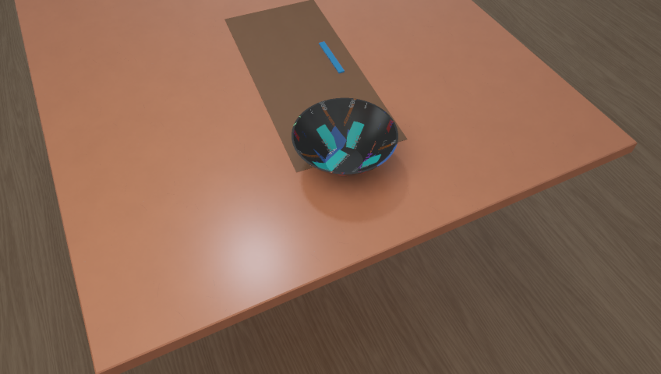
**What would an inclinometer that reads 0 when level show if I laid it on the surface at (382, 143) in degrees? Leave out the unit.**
52

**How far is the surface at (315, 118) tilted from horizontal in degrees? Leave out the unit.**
54

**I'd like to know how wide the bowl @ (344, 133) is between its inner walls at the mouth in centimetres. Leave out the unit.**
18

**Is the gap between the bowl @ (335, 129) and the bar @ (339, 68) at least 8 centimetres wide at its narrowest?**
Yes

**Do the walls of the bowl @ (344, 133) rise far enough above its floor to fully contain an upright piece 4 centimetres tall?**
Yes

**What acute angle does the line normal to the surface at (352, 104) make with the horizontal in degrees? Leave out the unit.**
32

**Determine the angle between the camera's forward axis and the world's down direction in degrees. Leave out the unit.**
39

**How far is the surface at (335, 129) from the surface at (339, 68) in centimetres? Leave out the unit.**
21

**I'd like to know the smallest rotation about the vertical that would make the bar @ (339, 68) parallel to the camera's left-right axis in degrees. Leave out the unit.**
67

